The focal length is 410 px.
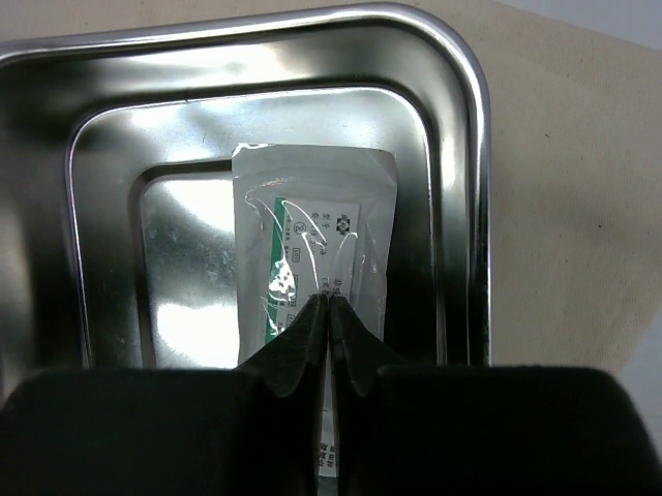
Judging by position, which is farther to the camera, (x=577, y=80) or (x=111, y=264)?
(x=111, y=264)

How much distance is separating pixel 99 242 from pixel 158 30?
0.089 metres

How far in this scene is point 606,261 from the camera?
0.478ft

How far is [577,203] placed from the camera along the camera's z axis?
145 mm

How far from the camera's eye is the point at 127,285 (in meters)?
0.163

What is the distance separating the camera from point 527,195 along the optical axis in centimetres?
14.6

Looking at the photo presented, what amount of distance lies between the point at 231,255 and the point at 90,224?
5.9 cm

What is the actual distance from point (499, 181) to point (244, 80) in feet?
0.320

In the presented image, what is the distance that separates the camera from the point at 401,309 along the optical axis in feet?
0.500

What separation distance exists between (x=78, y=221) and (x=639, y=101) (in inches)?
8.39

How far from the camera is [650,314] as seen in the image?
0.146 metres

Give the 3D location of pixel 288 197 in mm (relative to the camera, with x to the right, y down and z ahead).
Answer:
(-14, -17, 142)

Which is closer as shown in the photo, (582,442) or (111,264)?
(582,442)

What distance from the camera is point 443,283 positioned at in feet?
0.479

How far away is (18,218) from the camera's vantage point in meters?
0.140

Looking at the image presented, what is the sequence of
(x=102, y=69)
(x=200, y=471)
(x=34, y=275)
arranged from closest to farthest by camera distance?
(x=200, y=471) → (x=102, y=69) → (x=34, y=275)

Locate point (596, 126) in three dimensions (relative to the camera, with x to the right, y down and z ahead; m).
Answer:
(0.094, -0.042, 0.142)

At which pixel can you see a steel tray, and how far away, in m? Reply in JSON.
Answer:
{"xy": [471, 155], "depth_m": 0.107}
